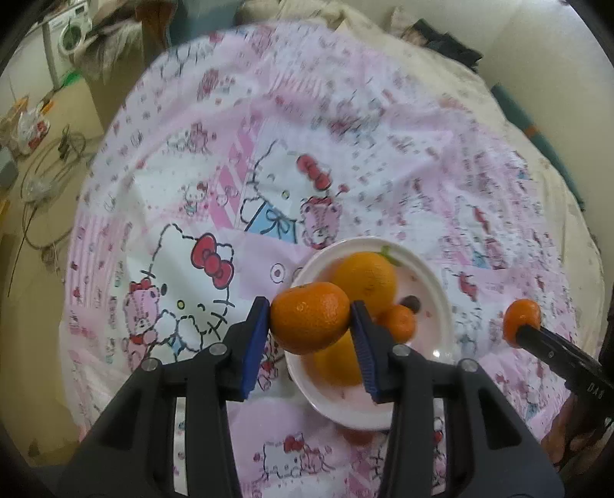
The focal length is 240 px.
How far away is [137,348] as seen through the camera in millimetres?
140

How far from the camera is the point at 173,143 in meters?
0.21

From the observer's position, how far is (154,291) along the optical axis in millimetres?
164

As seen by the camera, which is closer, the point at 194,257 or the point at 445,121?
the point at 194,257

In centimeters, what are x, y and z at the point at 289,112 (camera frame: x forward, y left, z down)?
(28.0, 2.7, -17.7)

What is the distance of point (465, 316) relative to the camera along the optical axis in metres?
0.26

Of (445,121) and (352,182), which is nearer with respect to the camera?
(352,182)

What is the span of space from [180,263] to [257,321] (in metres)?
0.12

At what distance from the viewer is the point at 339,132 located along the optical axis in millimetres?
326

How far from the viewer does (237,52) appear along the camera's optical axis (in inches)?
10.09

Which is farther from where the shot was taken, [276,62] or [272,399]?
[276,62]

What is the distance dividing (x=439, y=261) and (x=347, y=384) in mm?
211

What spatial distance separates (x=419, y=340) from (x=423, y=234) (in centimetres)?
14.3

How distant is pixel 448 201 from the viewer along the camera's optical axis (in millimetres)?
356

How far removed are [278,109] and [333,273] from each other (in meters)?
0.22

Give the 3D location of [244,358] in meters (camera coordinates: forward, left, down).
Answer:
(0.072, 0.022, 0.038)

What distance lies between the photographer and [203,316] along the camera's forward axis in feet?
0.56

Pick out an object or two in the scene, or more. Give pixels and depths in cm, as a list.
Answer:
- larger orange (365,279): 19.6 cm
- white plate (441,291): 24.7 cm
- small mandarin (399,322): 20.7 cm
